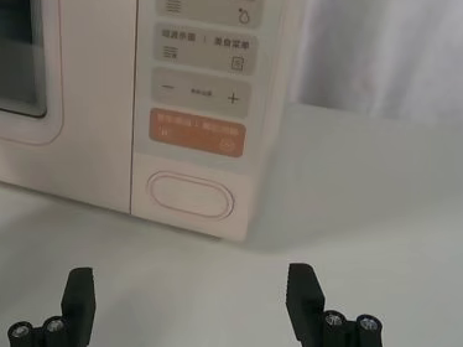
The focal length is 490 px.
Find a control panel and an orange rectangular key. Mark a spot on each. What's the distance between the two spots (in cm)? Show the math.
Control panel: pixel (192, 196), depth ~ 31.4 cm
Orange rectangular key: pixel (199, 134), depth ~ 29.2 cm
Offset in the image plane ~ 4.1 cm
Depth offset = 31.4 - 29.2 = 2.2 cm
Distance = sqrt(offset in the image plane**2 + depth offset**2) = sqrt(4.1**2 + 2.2**2) = 4.7 cm
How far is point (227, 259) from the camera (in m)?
0.325
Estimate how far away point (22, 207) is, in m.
0.356
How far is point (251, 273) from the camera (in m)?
0.315
